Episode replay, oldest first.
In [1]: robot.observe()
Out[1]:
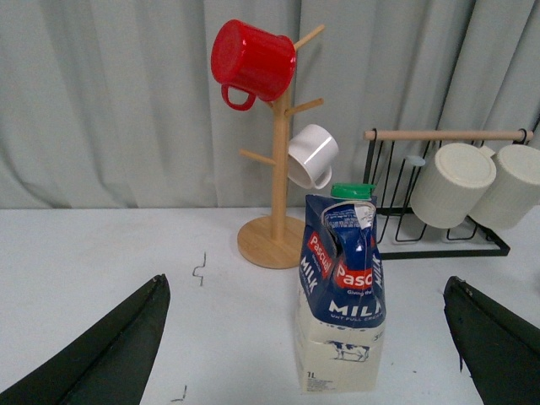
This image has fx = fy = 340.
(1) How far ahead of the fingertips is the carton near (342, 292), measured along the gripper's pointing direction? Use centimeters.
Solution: ~9.8 cm
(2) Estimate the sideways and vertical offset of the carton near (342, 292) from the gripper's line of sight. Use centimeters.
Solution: Right by 4.2 cm, then down by 10.1 cm
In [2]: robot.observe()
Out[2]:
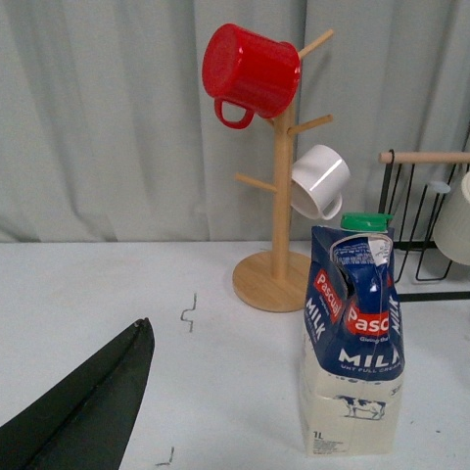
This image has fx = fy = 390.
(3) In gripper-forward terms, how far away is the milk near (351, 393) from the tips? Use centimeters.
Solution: ~10.7 cm
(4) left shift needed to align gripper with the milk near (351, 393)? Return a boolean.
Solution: False
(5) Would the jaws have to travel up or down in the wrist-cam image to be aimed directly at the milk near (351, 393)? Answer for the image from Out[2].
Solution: Down
